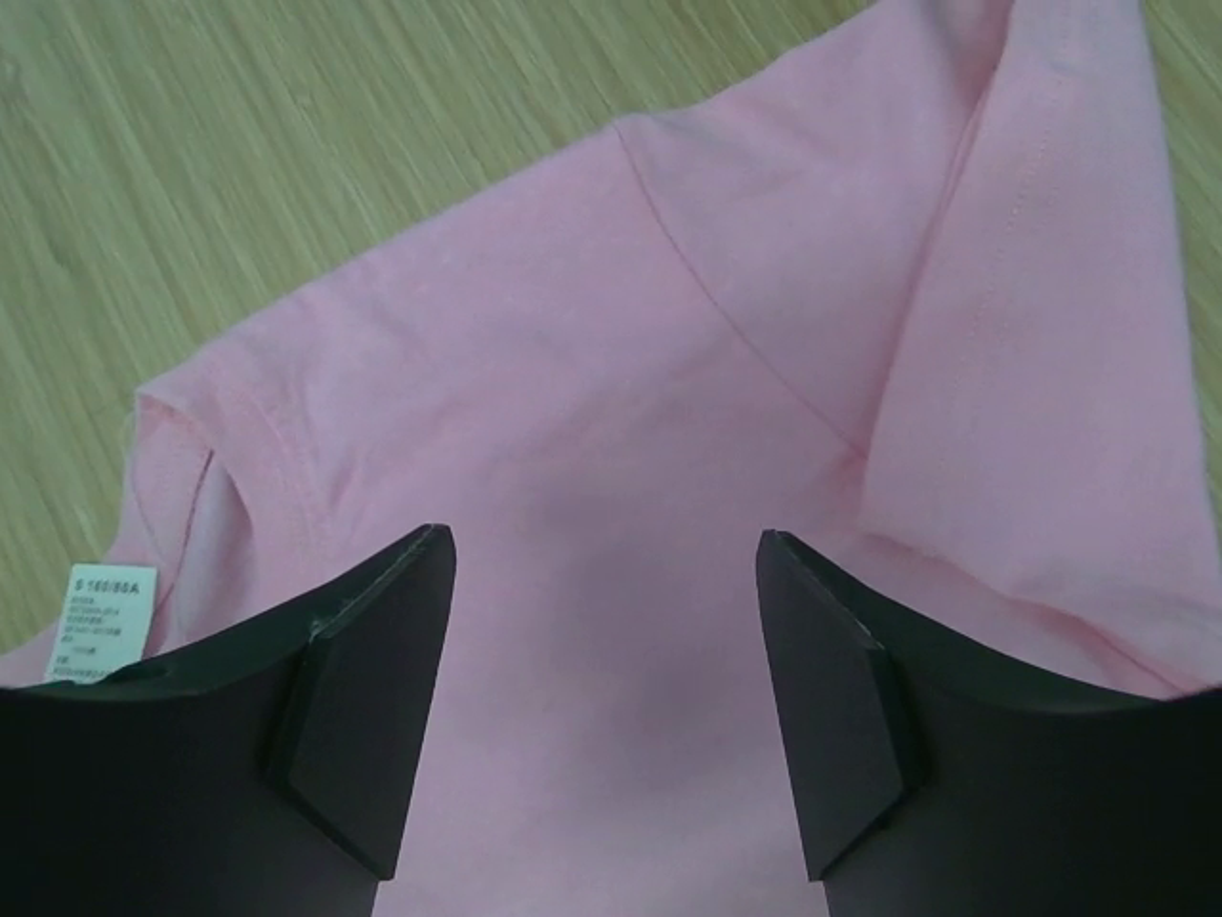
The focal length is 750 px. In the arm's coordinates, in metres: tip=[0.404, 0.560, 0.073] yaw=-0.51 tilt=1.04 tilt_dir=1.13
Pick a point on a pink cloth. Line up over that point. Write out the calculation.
Pink cloth: pixel (854, 304)
Spot straight below the gripper: (623, 555)
Gap right in the image ~ 0.060 m
Gap up in the image ~ 0.065 m
Image right, in the arm's axes = (cos(yaw), sin(yaw)) = (cos(-0.51), sin(-0.51)) = (0.873, -0.488)
Image up, in the arm's axes = (-sin(yaw), cos(yaw)) = (0.488, 0.873)
Move = gap right * image right + gap up * image up = 0.060 * (0.873, -0.488) + 0.065 * (0.488, 0.873) = (0.084, 0.027) m
Target = tip + move = (0.404, 0.560) + (0.084, 0.027) = (0.488, 0.587) m
Distance to move = sqrt(0.084**2 + 0.027**2) = 0.088 m
Lined up already (within 0.02 m)? 0.088 >= 0.02, so no
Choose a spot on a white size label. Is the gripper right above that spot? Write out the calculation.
White size label: pixel (107, 602)
Spot straight below the gripper: (623, 555)
Gap right in the image ~ -0.148 m
Gap up in the image ~ -0.015 m
Image right, in the arm's axes = (cos(yaw), sin(yaw)) = (cos(-0.51), sin(-0.51)) = (0.873, -0.488)
Image up, in the arm's axes = (-sin(yaw), cos(yaw)) = (0.488, 0.873)
Move = gap right * image right + gap up * image up = -0.148 * (0.873, -0.488) + (-0.015) * (0.488, 0.873) = (-0.137, 0.059) m
Target = tip + move = (0.404, 0.560) + (-0.137, 0.059) = (0.267, 0.619) m
Distance to move = sqrt((-0.137)**2 + 0.059**2) = 0.149 m
Lined up (within 0.02 m)? 0.149 >= 0.02, so no
